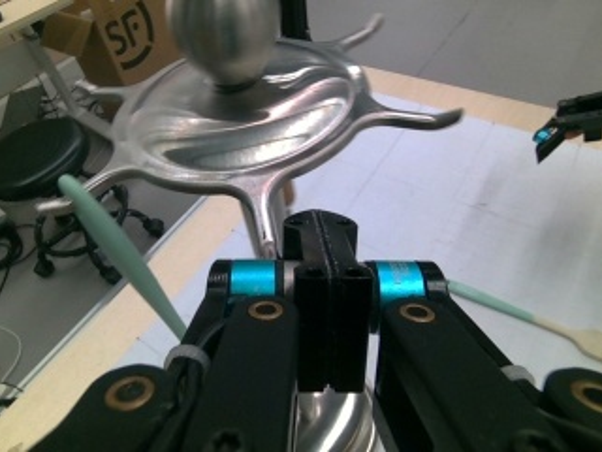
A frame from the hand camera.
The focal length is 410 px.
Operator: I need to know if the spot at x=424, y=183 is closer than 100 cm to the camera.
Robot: Yep
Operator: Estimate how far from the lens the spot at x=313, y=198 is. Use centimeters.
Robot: 62.8
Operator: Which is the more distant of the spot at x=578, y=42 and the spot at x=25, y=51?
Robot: spot at x=578, y=42
